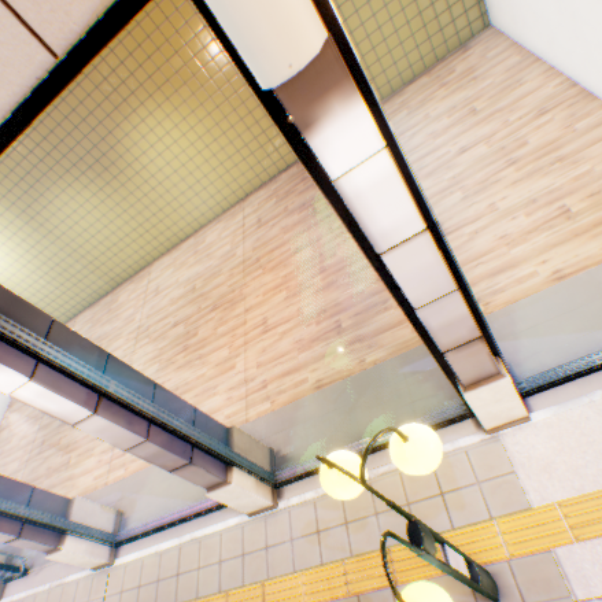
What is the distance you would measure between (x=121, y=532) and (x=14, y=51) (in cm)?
637

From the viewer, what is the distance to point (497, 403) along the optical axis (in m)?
3.85

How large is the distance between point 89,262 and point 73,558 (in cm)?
765

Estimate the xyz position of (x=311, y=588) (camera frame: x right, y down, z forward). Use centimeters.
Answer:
(11, 291, 411)

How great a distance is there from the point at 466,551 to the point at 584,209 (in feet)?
13.0

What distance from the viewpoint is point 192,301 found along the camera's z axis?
9142 mm

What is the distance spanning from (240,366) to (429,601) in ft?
17.3

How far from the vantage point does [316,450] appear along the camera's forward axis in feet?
16.9

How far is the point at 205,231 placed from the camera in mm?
10898

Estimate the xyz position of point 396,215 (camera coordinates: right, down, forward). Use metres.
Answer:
(0.52, -0.45, 2.53)

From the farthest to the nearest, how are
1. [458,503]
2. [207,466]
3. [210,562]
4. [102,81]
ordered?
1. [102,81]
2. [210,562]
3. [207,466]
4. [458,503]

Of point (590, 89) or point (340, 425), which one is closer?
point (340, 425)

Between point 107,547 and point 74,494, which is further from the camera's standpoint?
point 74,494

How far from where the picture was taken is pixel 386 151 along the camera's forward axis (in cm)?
228

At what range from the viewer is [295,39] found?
61.3 inches

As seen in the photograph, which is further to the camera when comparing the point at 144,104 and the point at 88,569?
the point at 144,104

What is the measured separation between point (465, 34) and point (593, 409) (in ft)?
25.4

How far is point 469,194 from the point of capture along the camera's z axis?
6.47m

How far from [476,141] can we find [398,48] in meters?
3.08

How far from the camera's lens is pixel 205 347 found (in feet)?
25.7

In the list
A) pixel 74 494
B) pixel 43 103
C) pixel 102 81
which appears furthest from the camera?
pixel 102 81

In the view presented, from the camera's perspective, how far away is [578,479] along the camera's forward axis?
358cm

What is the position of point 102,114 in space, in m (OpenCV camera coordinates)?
(-3.99, -3.64, 9.08)
